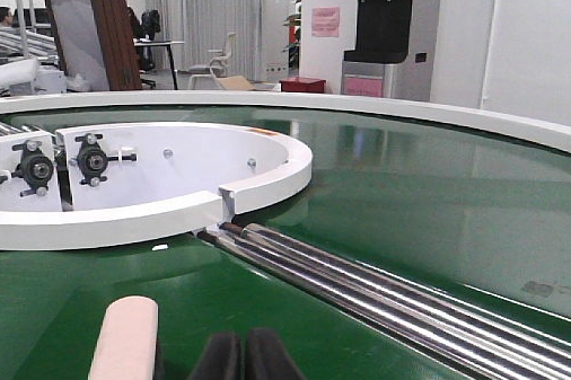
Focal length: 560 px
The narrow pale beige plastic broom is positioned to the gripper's left.
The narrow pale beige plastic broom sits 12.4 inches from the camera.
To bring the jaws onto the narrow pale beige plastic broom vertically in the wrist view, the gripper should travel 4.7 inches down.
